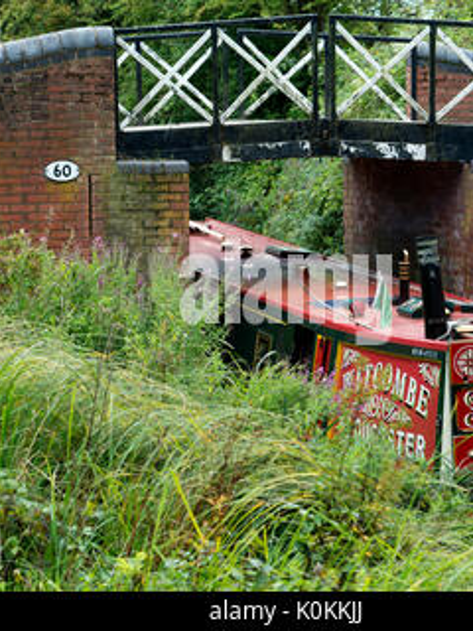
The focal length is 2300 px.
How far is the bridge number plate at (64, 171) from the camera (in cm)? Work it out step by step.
Endpoints: (43, 171), (80, 171)
Real size ≈ 34.4 cm
Apparent size = 80 - 43 = 37 px
Distance = focal length · real size / apparent size = 2300 · 34.4 / 37 = 2138.4 cm
